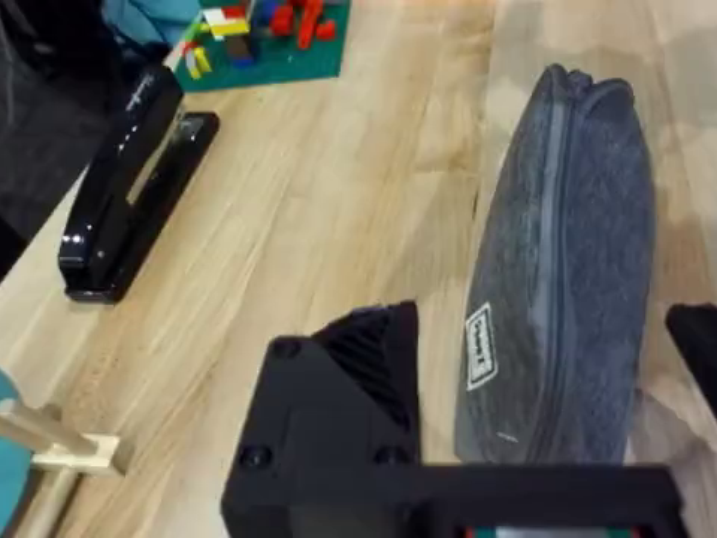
The distance from the camera to the stapler seen at (150, 154) is 0.38 m.
Tip to tip, the stapler seen at (150, 154) measures about 0.17 m.
